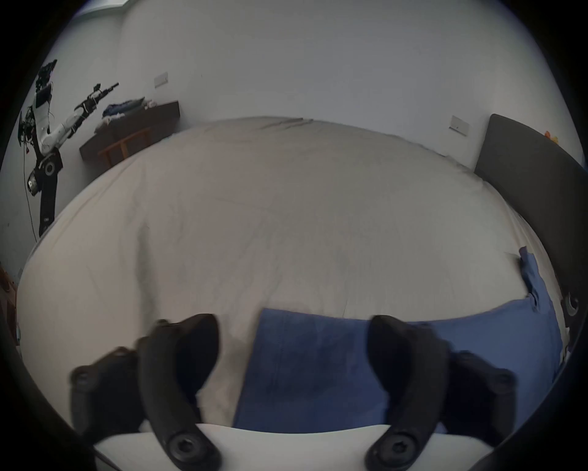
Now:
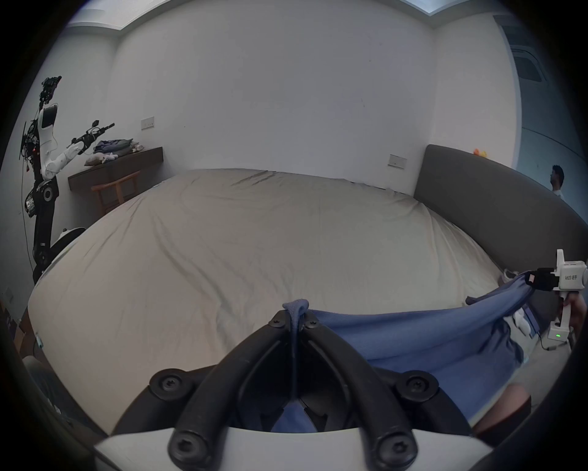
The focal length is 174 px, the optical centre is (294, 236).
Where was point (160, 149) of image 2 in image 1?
[175, 103]
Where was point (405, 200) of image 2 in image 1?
[470, 173]
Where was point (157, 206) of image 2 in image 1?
[151, 158]
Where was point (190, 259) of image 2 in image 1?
[142, 232]
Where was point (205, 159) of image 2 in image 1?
[225, 109]
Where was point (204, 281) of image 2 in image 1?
[143, 283]
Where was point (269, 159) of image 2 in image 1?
[304, 106]
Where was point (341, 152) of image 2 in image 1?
[394, 103]
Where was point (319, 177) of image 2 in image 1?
[367, 130]
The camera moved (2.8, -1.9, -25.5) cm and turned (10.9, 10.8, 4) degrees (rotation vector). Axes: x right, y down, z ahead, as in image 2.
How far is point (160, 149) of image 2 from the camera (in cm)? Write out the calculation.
Same point in image 1: (175, 103)
Lens distortion: too large to triangulate
Depth ≈ 108.5 cm
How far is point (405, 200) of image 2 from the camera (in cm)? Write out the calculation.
Same point in image 1: (470, 173)
Lens distortion: too large to triangulate
Depth ≈ 108.5 cm
